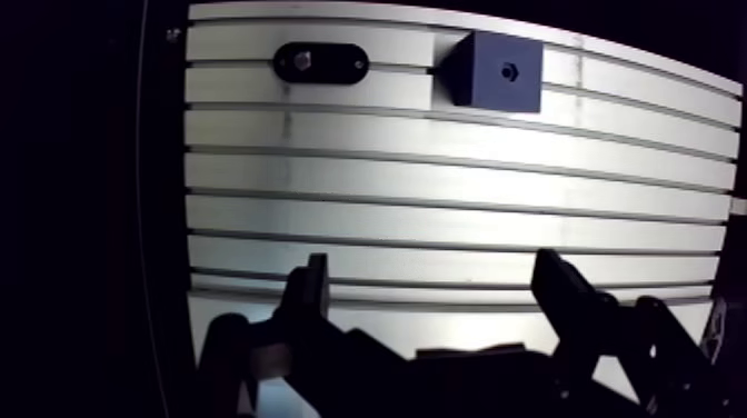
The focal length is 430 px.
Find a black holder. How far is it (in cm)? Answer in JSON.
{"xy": [344, 66], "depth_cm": 43.9}
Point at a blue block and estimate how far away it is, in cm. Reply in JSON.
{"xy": [484, 83], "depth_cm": 38.6}
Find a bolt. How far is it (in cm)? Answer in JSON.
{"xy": [301, 62], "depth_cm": 43.3}
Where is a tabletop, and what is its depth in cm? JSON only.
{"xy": [445, 211], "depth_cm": 48.6}
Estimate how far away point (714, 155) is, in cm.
47.1
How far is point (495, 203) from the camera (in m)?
0.488
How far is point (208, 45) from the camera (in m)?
0.442
